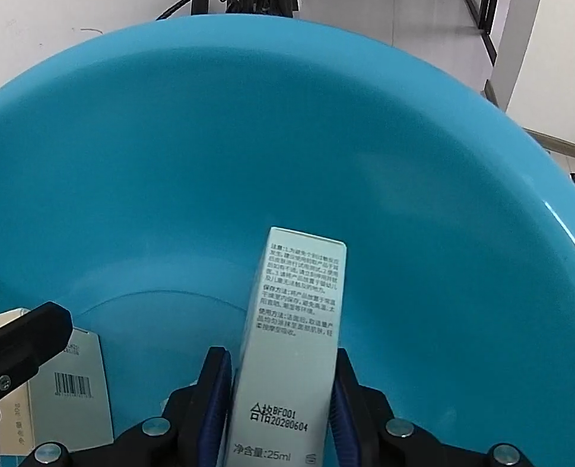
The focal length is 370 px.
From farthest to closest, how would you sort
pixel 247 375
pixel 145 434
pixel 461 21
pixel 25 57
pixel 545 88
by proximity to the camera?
pixel 461 21 > pixel 545 88 > pixel 25 57 > pixel 247 375 > pixel 145 434

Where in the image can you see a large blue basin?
[394, 118]

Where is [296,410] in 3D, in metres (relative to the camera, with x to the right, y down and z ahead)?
(0.003, 0.049, 0.093)

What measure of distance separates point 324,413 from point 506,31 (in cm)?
154.6

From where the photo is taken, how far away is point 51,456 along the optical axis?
56 millimetres

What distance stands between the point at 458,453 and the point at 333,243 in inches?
2.96

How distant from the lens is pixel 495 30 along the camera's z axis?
164.3cm

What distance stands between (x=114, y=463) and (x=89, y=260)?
0.139 metres

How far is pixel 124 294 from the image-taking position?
7.04 inches

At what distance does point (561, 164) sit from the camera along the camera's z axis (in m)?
1.151

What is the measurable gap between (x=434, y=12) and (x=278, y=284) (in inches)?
96.00

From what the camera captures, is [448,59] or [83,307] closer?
[83,307]

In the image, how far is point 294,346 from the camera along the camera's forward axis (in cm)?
10.2

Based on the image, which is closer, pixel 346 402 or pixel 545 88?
pixel 346 402

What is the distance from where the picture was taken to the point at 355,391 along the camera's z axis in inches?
3.61

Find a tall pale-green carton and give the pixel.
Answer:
(290, 361)

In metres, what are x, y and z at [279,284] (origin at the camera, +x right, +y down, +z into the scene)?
(-0.002, 0.015, 0.110)

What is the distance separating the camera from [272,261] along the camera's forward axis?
0.113m

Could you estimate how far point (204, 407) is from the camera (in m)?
0.081
